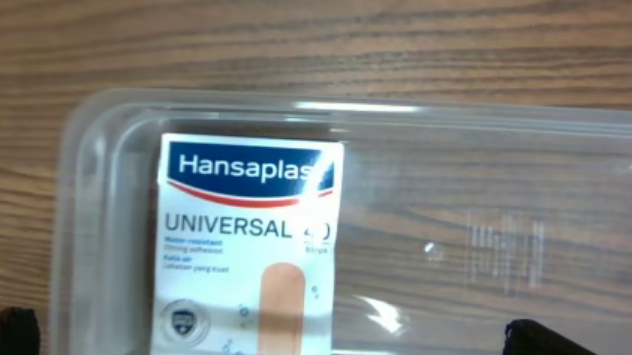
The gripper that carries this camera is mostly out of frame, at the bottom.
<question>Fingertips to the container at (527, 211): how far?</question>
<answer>~0.217 meters</answer>
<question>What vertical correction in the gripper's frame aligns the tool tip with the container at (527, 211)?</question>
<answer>0.065 meters down</answer>
